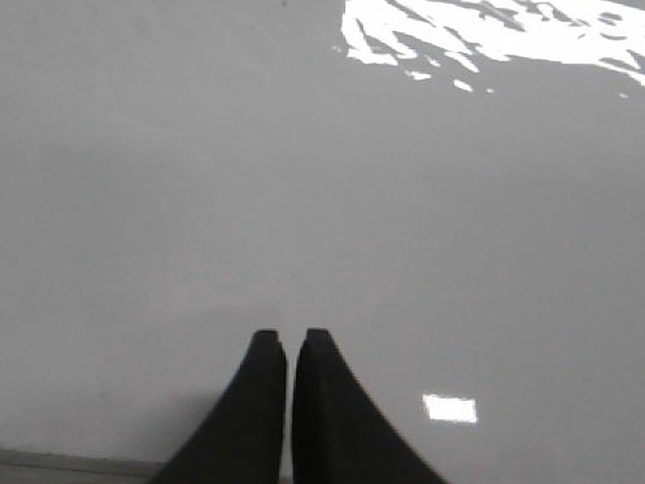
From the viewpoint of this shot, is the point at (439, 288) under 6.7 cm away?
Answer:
no
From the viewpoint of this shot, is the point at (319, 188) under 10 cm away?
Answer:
no
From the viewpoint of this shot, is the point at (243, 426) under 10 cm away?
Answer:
yes
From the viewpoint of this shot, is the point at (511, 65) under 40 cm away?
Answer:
yes
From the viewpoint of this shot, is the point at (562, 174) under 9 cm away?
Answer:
no
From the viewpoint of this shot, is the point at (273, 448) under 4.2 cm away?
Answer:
no
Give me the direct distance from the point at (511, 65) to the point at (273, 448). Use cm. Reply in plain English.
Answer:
My estimate is 12.1 cm.
